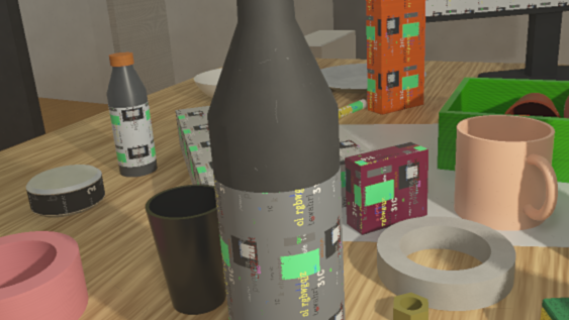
Between the bottle located at <130, 118> and the spot at <359, 231>, the distance is 0.340 m.
Along the camera's viewing axis, the bottle located at <130, 118> is 0.715 m out.
Along the camera's viewing axis, the can located at <66, 191> is 0.628 m out.
The distance between the lens and the spot at <213, 75> is 1.157 m.
